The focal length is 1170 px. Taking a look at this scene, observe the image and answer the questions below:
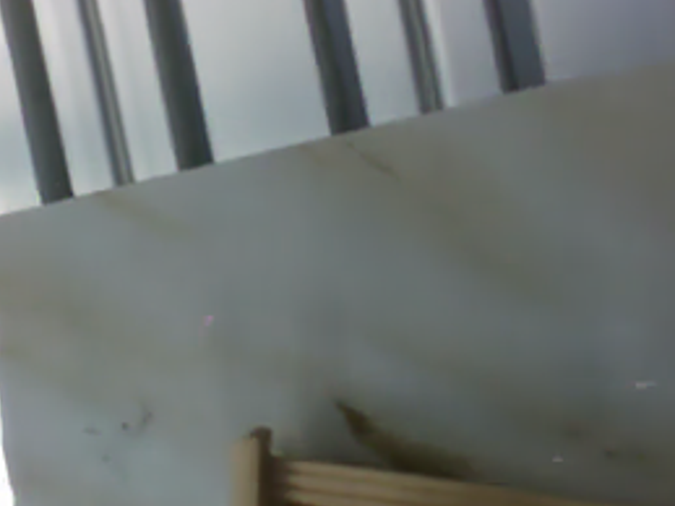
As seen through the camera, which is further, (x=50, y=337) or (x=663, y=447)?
(x=50, y=337)

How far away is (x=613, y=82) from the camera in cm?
25.9

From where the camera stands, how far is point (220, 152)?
0.939 feet

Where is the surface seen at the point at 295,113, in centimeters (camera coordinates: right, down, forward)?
(-1.0, -3.3, 28.0)

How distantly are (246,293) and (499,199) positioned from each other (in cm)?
6.4

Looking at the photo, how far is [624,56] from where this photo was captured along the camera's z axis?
260 millimetres

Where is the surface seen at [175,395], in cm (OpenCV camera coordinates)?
(-4.0, 3.6, 29.1)

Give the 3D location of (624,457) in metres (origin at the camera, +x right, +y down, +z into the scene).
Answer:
(0.061, 0.044, 0.263)

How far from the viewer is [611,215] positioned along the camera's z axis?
0.856 feet

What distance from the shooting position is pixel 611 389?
263mm

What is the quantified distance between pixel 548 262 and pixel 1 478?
6.04 inches

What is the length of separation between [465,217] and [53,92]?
0.110 meters

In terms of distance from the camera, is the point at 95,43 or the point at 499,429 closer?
the point at 499,429

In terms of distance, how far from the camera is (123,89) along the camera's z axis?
0.292 metres

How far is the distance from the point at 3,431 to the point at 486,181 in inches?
5.60

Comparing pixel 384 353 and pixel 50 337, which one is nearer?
pixel 384 353

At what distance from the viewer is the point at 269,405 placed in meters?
0.285

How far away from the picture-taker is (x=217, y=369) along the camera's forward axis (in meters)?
0.288

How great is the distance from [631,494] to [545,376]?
0.030 metres

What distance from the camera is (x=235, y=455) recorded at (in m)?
0.266
